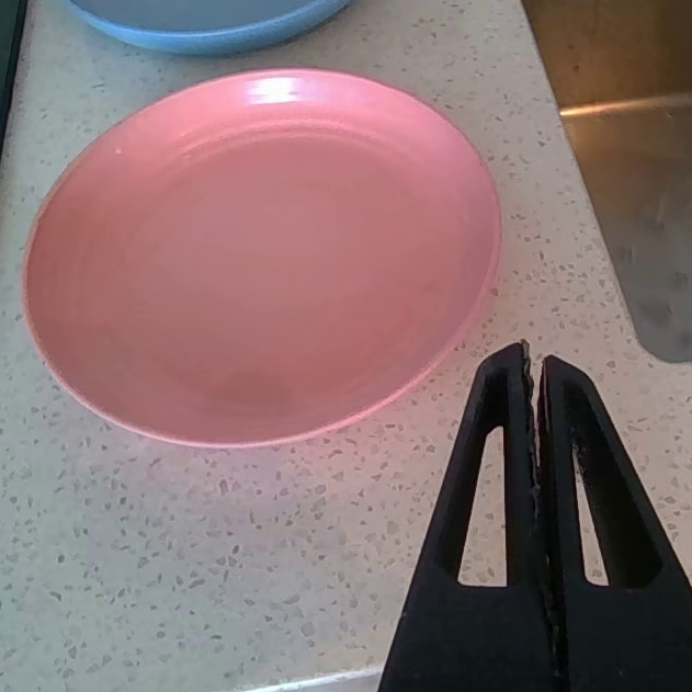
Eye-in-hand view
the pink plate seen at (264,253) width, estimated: 20.7 centimeters
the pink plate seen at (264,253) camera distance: 34.4 centimeters
